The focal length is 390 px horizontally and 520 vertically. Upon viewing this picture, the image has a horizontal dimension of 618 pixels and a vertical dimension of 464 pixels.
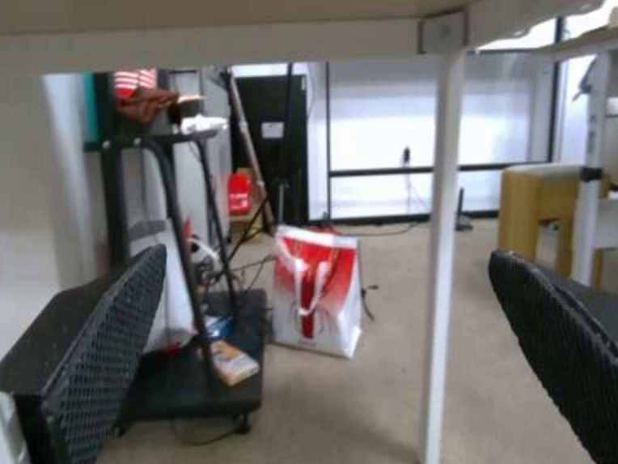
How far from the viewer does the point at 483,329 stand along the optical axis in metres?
1.519

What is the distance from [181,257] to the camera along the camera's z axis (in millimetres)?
1003

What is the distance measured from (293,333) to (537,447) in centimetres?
75.7

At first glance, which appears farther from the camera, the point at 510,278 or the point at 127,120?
the point at 127,120

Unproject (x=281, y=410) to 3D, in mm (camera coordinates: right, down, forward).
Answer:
(-82, 384, 1116)

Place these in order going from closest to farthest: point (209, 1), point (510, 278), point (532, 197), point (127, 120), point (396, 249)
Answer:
point (510, 278) < point (209, 1) < point (127, 120) < point (532, 197) < point (396, 249)

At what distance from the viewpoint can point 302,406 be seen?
3.710 feet

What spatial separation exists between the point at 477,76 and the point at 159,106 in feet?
8.722

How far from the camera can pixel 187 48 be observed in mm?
690

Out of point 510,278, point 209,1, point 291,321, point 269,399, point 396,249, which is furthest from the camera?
point 396,249

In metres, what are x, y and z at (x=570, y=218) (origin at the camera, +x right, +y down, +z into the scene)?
(1.134, -0.043, 1.755)

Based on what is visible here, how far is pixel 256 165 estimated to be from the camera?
2.846 metres

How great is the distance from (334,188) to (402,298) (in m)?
1.365

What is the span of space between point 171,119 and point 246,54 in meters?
0.415

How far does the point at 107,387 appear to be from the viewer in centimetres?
8.5

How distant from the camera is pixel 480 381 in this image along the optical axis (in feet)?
4.018

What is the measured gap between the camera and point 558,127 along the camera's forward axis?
9.135 ft

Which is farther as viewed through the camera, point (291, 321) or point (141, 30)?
point (291, 321)

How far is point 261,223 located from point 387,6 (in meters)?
2.280

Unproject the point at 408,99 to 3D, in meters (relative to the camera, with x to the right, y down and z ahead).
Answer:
(0.741, -0.738, 2.996)

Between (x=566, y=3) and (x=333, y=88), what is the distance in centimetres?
261.3

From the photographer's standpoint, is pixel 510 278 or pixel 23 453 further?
pixel 510 278

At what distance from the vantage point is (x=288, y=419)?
3.543 feet
